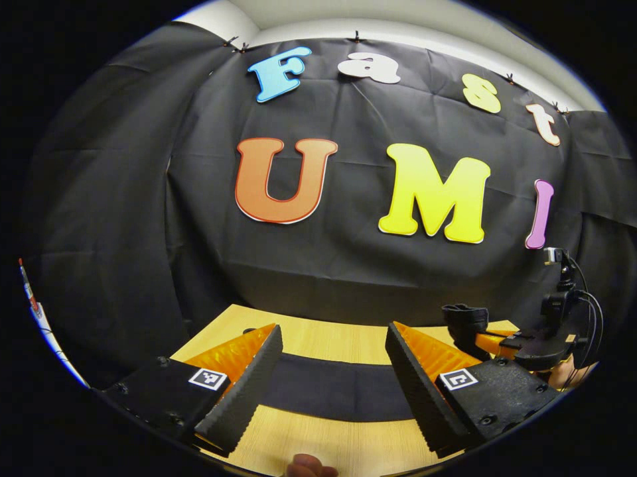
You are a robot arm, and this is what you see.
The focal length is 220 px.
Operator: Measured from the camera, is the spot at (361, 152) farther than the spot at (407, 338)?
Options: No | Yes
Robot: Yes
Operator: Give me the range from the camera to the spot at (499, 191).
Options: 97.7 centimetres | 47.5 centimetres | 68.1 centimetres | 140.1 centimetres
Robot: 47.5 centimetres
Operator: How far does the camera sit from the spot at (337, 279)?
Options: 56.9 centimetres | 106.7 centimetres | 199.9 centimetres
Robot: 56.9 centimetres
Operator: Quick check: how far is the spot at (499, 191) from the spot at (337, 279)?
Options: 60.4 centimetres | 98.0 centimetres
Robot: 60.4 centimetres
